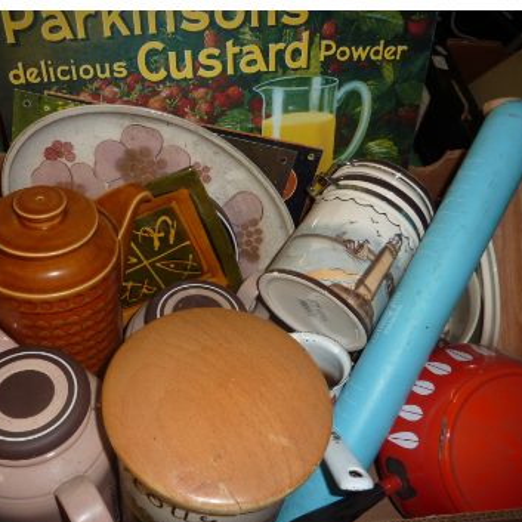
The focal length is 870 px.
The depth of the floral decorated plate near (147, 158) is 750mm.
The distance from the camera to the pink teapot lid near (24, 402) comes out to 564mm.
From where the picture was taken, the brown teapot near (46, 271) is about 587mm away.
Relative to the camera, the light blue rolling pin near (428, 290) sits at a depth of 666mm.
